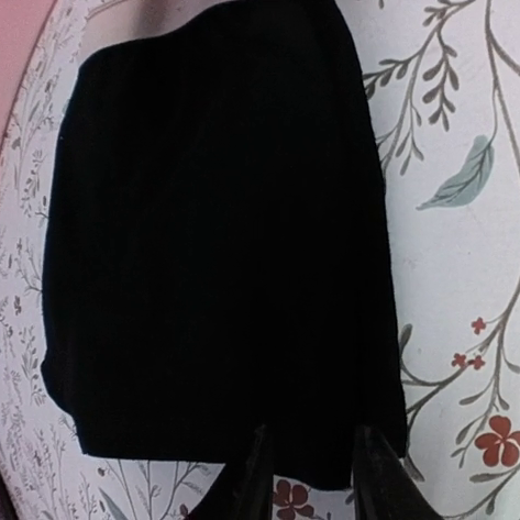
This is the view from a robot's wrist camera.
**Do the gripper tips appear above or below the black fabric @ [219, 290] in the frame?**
below

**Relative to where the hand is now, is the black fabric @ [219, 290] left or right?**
left

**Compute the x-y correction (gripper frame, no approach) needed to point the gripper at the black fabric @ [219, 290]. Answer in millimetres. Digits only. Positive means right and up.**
(-32, 22)

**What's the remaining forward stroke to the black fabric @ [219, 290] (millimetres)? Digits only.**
43

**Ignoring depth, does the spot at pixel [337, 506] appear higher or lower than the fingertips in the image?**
lower

